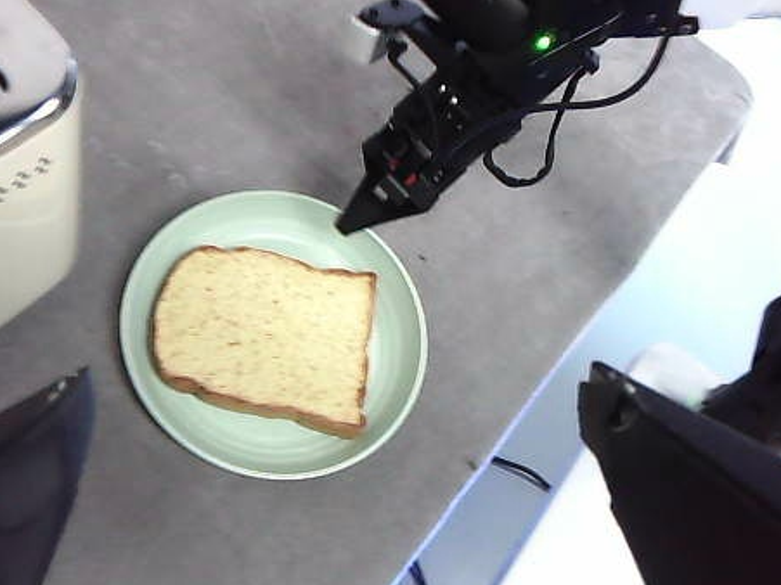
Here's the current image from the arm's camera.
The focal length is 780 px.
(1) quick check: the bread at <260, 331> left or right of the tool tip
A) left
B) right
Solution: A) left
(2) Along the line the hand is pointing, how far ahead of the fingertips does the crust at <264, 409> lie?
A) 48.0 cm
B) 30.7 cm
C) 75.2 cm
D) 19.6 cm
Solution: B) 30.7 cm
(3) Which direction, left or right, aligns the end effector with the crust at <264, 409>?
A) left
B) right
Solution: A) left
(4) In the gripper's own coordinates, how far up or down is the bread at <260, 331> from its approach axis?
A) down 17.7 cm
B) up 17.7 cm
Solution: A) down 17.7 cm
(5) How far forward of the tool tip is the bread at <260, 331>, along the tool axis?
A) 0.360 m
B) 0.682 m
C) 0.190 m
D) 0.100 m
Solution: A) 0.360 m
